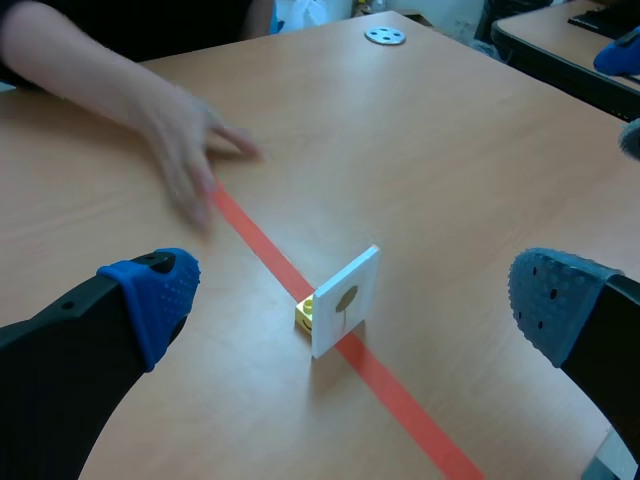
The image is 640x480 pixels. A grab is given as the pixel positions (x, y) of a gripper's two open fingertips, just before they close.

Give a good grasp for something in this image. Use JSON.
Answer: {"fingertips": [[299, 333], [379, 261]]}

